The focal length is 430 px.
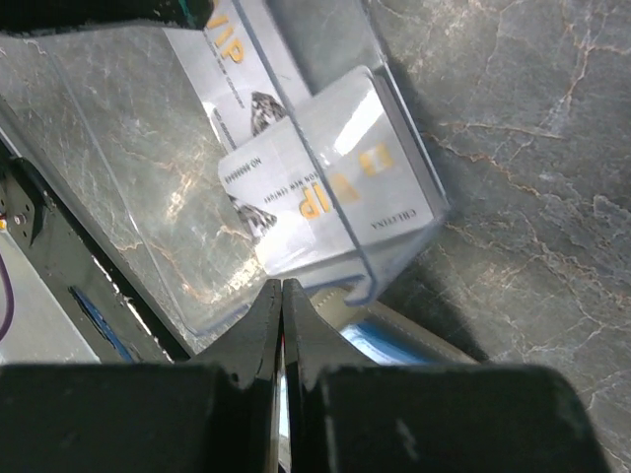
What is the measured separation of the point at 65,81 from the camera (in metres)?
0.270

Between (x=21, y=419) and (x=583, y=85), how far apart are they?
144mm

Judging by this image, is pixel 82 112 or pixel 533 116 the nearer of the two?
pixel 533 116

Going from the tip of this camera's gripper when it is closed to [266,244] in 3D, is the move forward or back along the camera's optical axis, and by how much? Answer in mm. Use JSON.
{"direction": "forward", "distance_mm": 61}

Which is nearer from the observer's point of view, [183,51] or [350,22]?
[350,22]

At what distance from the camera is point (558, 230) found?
13.9 centimetres

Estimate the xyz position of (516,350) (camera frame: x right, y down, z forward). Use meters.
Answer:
(0.074, 0.042, 0.161)

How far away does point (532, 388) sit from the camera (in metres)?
0.034

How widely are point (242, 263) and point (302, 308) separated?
0.415 feet

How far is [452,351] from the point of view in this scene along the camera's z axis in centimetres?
17.6

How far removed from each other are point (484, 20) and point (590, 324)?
102mm

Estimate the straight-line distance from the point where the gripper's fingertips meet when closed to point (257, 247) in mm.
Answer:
70

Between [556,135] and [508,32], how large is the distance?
3.3cm

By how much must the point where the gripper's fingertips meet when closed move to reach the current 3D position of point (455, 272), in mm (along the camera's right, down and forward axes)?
(64, -4, 15)

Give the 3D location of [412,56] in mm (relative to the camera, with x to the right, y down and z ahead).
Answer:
(32, -60, 144)

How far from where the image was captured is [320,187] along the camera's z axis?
17.8 cm

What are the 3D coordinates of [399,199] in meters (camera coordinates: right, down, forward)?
(0.031, -0.014, 0.160)

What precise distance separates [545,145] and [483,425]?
0.123 meters

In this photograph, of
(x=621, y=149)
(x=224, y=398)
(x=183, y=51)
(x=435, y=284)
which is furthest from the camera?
(x=183, y=51)

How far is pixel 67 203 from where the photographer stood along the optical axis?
0.334 meters

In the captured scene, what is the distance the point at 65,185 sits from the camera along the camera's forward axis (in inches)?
12.76

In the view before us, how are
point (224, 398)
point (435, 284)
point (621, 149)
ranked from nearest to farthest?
1. point (224, 398)
2. point (621, 149)
3. point (435, 284)

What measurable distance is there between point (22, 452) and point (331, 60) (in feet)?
0.516

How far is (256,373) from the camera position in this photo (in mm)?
70

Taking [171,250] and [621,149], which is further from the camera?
[171,250]

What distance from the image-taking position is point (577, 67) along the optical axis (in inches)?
4.78

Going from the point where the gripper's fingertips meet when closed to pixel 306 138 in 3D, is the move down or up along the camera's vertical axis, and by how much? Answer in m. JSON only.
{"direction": "up", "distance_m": 0.058}
